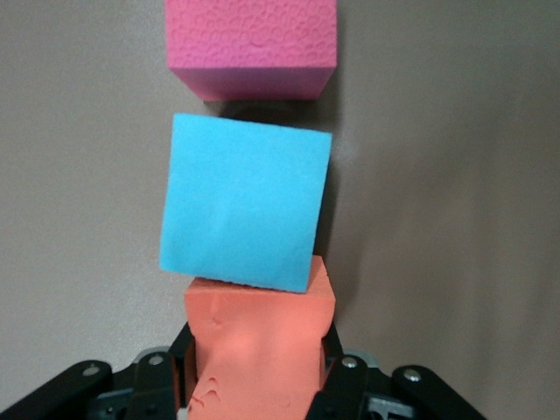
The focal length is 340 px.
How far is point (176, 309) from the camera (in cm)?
19.5
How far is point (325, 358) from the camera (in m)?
0.124
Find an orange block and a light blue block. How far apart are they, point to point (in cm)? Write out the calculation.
Orange block: at (257, 336), depth ≈ 12.9 cm
Light blue block: at (246, 185), depth ≈ 12.6 cm
Difference in the image plane ≈ 5.7 cm
Depth difference = 12.9 - 12.6 = 0.3 cm
Total distance = √(difference in the image plane² + depth difference²) = √(5.7² + 0.3²) = 5.7 cm
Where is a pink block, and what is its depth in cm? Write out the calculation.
Pixel: (234, 50)
Opposite edges: (167, 50), (336, 50)
Size in pixels = 336 - 167 = 169 px
Physical size ≈ 5.9 cm
Depth = focal length × physical size / size in pixels = 340 × 5.9 / 169 = 11.9 cm
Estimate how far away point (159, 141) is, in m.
0.178
